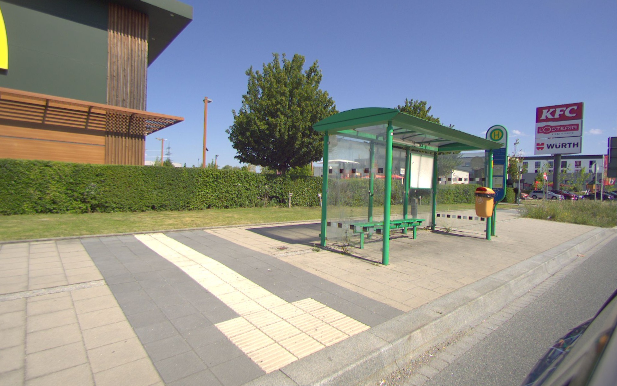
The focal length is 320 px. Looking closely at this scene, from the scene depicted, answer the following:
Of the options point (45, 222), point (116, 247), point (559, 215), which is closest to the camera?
point (116, 247)

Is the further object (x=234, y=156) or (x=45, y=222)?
(x=234, y=156)

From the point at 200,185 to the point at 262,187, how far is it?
8.58ft

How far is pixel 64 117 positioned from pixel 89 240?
34.8 ft

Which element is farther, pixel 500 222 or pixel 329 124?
pixel 500 222

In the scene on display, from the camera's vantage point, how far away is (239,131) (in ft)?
44.1

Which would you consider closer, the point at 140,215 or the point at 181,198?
the point at 140,215

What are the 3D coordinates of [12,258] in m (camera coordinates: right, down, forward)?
(-4.18, 0.95, 4.56)

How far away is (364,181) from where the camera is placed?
1695cm

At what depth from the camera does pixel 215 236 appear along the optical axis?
6733 mm

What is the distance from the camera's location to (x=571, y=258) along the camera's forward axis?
23.1ft

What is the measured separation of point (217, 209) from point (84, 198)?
3873mm

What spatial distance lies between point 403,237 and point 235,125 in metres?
8.94

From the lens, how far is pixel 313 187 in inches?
571

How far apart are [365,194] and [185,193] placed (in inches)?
392

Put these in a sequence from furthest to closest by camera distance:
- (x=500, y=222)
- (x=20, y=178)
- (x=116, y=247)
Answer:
1. (x=500, y=222)
2. (x=20, y=178)
3. (x=116, y=247)

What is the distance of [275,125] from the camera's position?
40.0 feet

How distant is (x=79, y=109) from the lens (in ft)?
45.7

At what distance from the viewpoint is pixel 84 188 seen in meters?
9.06

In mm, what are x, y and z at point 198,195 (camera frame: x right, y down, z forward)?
(-3727, 209, 11177)

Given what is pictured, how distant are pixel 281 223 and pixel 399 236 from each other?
10.6 ft

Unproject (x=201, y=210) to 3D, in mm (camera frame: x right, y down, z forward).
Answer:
(-3514, 704, 10832)

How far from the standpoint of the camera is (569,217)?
45.2ft
